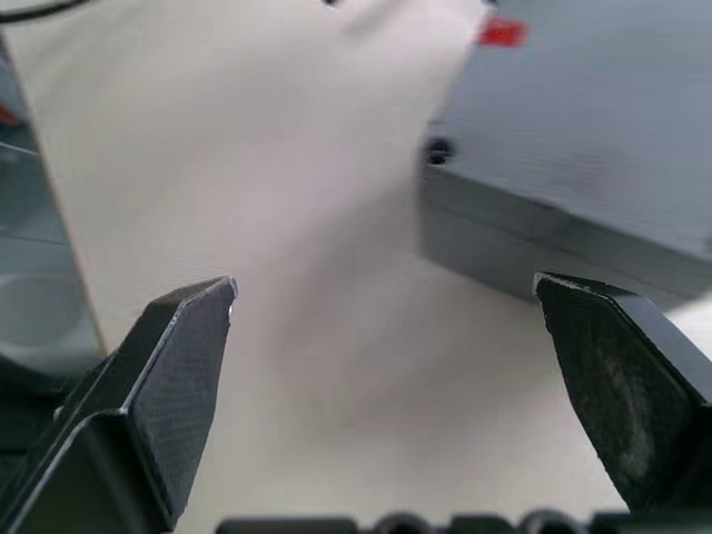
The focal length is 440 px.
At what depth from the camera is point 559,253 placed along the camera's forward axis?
0.321ft

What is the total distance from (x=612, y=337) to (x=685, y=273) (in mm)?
26

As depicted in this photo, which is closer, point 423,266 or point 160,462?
point 160,462

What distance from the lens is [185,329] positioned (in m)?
0.074

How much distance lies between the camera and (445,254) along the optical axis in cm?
12.6

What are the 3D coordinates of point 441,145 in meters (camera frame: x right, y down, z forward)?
(0.018, -0.026, 0.096)

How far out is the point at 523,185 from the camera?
89 millimetres

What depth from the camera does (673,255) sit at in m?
0.081

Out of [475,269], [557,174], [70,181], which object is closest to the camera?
[557,174]

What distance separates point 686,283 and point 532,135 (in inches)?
1.69

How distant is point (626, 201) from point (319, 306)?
85 mm

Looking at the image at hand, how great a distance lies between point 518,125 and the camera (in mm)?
94

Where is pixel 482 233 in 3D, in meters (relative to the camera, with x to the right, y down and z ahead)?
(0.031, -0.008, 0.107)

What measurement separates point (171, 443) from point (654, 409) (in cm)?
7.3

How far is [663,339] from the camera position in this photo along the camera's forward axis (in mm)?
64

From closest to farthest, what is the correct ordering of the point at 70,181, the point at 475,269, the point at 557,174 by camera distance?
1. the point at 557,174
2. the point at 475,269
3. the point at 70,181

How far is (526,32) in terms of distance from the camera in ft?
0.335

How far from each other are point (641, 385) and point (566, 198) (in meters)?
0.037

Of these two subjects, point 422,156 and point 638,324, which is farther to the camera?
point 422,156

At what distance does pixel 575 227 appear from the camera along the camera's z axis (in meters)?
0.088

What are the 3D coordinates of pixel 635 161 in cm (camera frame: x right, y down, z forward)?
(5.6, -2.1, 8.6)

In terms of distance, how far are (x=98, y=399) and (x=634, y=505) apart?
82 mm

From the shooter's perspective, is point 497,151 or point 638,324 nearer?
point 638,324
